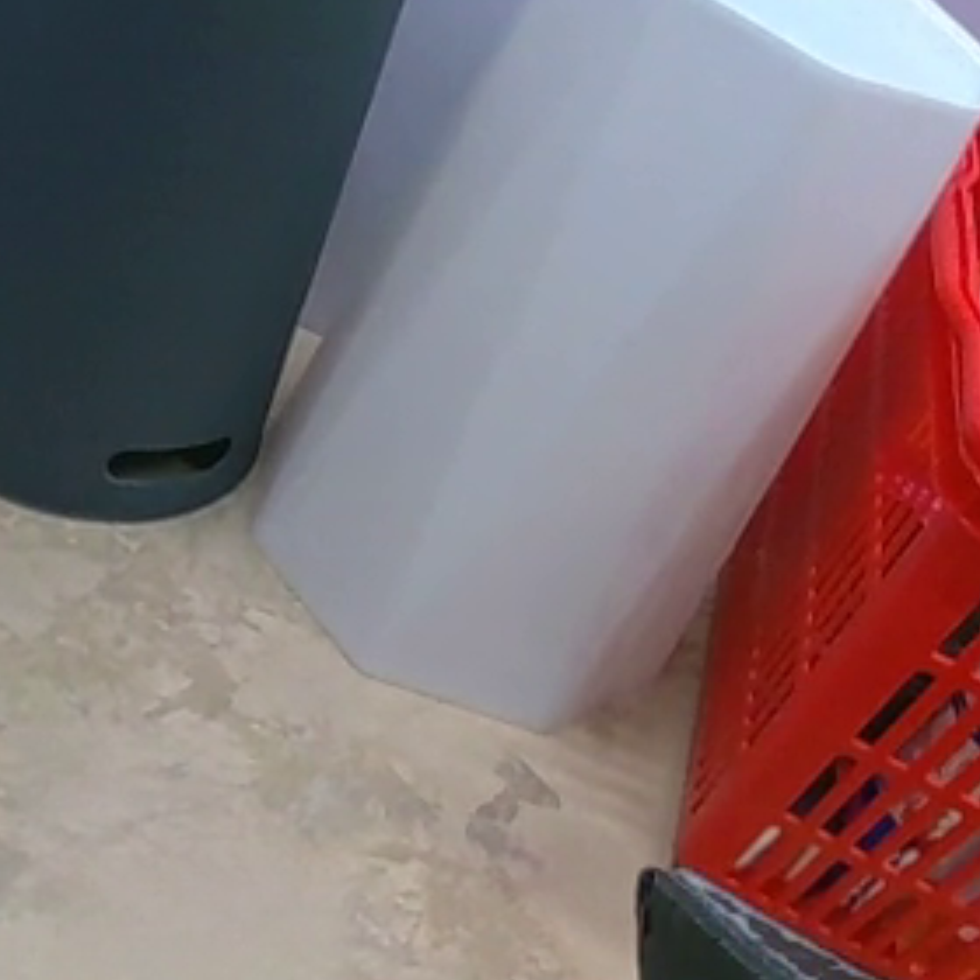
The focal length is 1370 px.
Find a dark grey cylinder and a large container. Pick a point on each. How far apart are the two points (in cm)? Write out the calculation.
Dark grey cylinder: pixel (173, 1), depth ≈ 44.5 cm
Large container: pixel (719, 124), depth ≈ 43.0 cm
Offset across the image ≈ 18.1 cm
Depth offset = 44.5 - 43.0 = 1.5 cm
Total distance = √(offset across the image² + depth offset²) = √(18.1² + 1.5²) = 18.2 cm
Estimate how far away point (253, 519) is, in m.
0.62
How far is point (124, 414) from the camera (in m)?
0.56
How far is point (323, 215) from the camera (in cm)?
55.7
